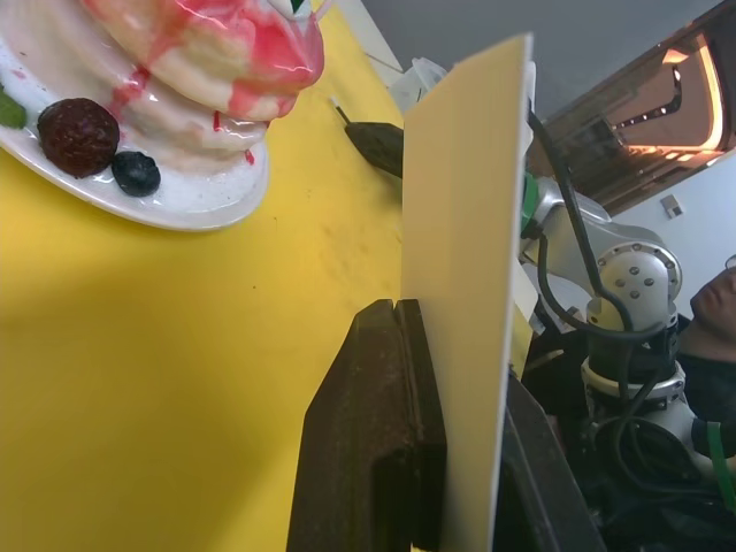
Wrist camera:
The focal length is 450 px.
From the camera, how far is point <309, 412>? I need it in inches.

2.5 inches

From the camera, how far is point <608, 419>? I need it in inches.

13.1 inches

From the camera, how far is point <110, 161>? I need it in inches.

4.9 inches

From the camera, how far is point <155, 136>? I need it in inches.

5.2 inches

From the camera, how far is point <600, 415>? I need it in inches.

13.2 inches

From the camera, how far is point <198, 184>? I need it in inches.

5.9 inches

